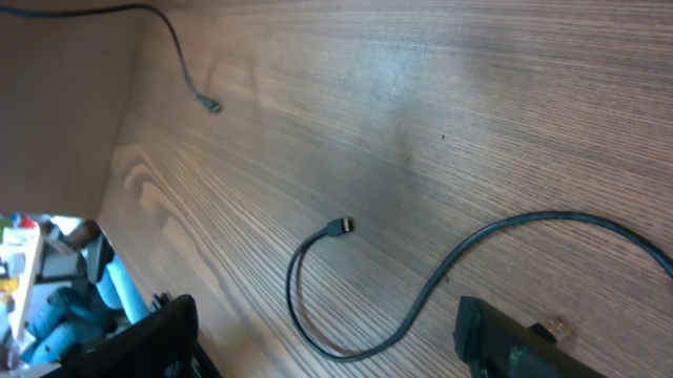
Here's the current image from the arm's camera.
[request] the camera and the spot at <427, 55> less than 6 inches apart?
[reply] No.
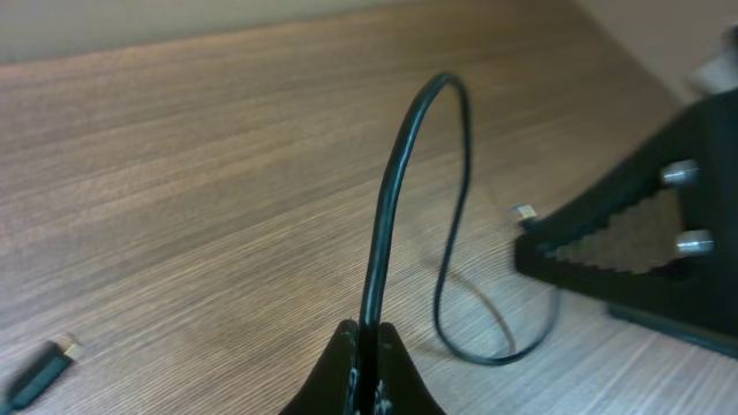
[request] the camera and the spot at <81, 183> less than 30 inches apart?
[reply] Yes.
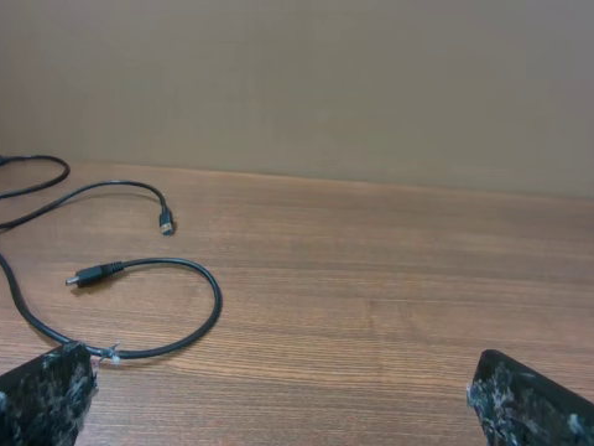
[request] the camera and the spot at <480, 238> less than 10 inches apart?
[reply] No.
